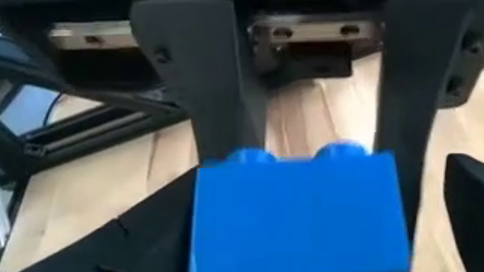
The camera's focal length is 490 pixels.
Should you shift left or right to be lined up with the blue block?
Answer: left
Along the viewing direction, how far away is the blue block in cm? Leave out the unit.
Answer: 7.6
